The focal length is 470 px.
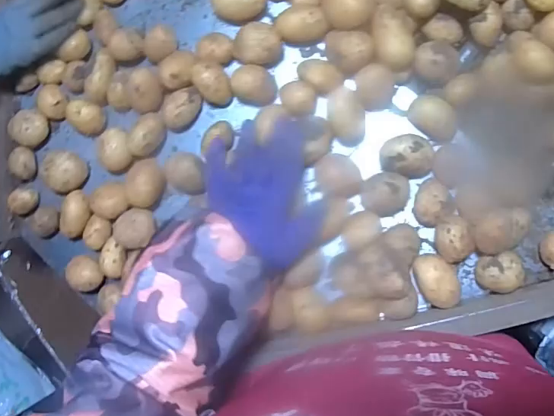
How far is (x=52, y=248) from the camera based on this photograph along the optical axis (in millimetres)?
570

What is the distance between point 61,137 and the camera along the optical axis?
56.5cm

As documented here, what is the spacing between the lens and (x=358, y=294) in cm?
47.3

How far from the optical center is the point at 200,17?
525 mm

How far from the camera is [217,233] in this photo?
1.221 feet

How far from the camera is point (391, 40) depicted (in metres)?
0.43

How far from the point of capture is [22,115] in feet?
1.74

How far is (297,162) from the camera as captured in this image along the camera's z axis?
0.46 meters

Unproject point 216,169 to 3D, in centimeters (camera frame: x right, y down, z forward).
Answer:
(-6.1, -3.8, 47.1)

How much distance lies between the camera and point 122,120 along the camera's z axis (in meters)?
0.54

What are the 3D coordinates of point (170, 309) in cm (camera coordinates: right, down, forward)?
(-8.2, 7.5, 34.3)
